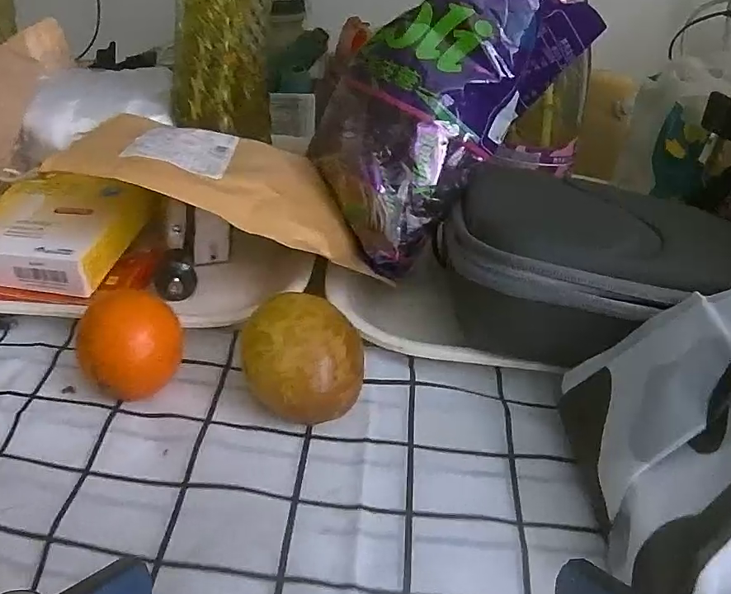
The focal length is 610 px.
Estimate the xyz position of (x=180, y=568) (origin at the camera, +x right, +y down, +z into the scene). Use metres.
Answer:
(-0.069, 0.098, 0.206)

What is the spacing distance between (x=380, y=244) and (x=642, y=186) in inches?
9.59

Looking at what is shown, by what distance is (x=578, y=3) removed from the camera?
0.326 m

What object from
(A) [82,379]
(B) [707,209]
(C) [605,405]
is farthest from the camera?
(B) [707,209]

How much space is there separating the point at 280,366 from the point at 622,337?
15.8cm

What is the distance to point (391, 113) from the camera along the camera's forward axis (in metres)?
0.342

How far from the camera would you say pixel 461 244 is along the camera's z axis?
304 mm

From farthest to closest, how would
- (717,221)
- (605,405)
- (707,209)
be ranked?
(707,209), (717,221), (605,405)

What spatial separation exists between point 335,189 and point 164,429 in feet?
0.588

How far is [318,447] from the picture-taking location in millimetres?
266

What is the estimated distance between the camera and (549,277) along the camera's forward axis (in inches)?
10.94

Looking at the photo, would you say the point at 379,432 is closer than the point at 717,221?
Yes

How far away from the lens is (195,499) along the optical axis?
0.770 feet

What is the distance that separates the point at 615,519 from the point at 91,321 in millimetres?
243

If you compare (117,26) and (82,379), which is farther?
(117,26)

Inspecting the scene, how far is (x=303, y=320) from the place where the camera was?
0.266m

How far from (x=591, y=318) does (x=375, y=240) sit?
128 millimetres

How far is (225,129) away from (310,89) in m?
0.329

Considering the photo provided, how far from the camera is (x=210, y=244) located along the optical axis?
0.381 m

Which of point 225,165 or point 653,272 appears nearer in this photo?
point 653,272

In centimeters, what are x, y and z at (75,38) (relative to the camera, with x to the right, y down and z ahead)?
(-47.7, -46.1, 90.7)

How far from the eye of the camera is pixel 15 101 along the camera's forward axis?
1.305ft

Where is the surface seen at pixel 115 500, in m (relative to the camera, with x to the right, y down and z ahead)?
(-0.103, 0.080, 0.229)
